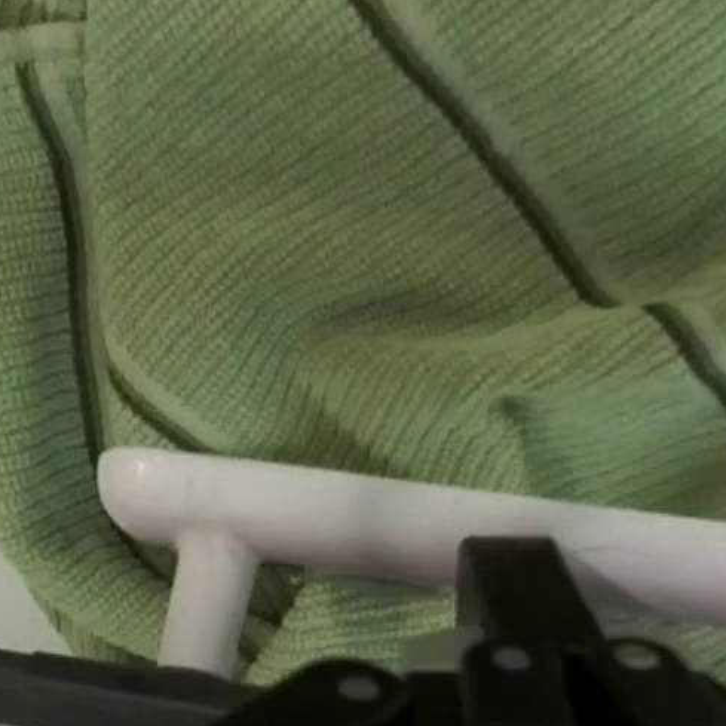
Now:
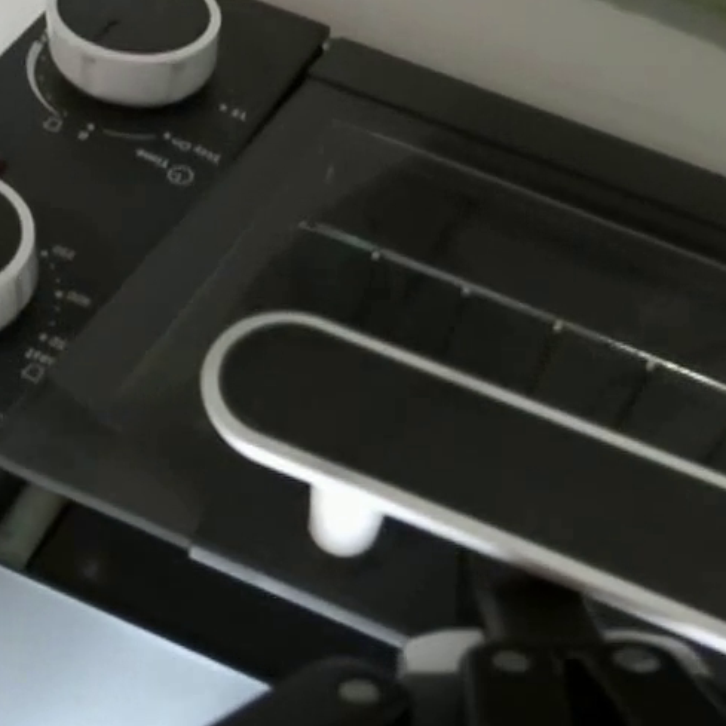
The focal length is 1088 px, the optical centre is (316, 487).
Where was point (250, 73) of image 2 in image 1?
out of view
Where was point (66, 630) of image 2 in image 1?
out of view
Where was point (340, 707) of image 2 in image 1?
on the gripper
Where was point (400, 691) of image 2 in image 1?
on the gripper
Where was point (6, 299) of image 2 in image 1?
out of view
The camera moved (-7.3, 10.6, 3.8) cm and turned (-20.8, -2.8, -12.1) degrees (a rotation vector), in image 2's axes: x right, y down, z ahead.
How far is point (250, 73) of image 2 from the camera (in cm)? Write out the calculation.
Same point in image 1: out of view, so can't triangulate
Depth ≈ 29.1 cm
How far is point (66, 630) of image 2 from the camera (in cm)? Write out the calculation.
Same point in image 1: out of view, so can't triangulate
Depth ≈ 21.5 cm
